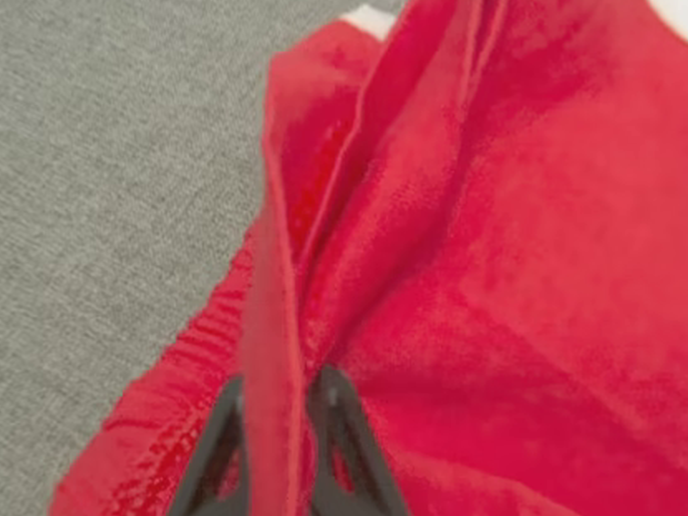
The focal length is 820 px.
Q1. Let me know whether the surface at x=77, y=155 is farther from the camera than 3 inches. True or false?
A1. true

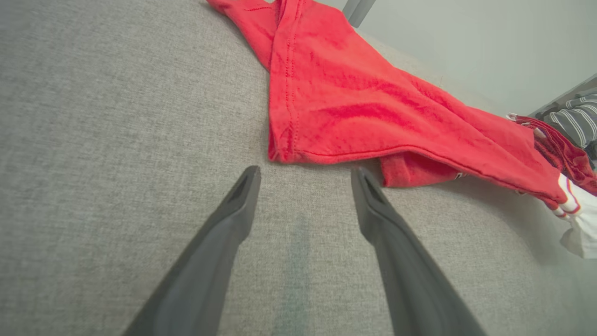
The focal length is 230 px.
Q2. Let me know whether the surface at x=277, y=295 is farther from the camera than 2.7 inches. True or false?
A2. true

